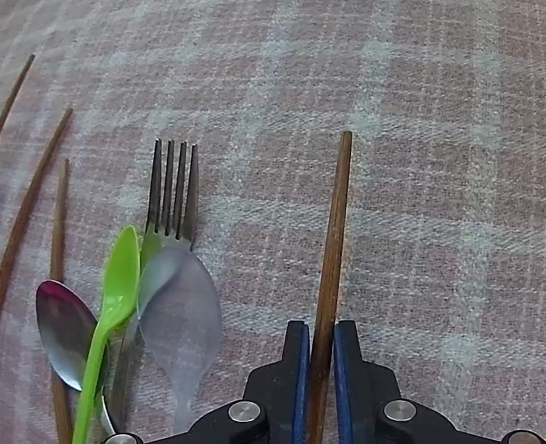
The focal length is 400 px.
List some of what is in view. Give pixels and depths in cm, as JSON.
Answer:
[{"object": "steel spoon", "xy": [63, 324], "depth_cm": 15.5}, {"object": "pale spoon", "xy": [186, 311], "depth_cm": 14.8}, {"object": "green plastic spoon", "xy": [114, 291], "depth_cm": 15.8}, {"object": "metal fork", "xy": [174, 193], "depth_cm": 16.7}]

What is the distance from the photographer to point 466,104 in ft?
0.466

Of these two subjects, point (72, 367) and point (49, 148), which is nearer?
point (72, 367)

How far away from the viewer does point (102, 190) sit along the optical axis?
183 mm

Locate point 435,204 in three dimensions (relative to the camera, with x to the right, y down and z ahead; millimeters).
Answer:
(58, -7, 136)

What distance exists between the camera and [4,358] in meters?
0.179

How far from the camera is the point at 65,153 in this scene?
0.200 metres

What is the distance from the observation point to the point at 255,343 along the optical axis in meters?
0.141

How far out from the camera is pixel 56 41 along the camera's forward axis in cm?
24.0

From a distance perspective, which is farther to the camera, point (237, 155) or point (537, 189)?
point (237, 155)

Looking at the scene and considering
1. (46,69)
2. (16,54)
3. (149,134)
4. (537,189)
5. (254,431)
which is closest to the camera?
(254,431)

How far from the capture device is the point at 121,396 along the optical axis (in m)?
0.150

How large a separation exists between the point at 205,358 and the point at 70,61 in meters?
0.206

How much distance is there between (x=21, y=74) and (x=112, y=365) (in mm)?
227

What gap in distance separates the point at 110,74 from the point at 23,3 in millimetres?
214

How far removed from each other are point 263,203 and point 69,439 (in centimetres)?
14.3

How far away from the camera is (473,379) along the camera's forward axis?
0.377 ft

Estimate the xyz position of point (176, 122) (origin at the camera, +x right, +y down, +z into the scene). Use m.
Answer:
(-0.045, -0.046, 0.180)
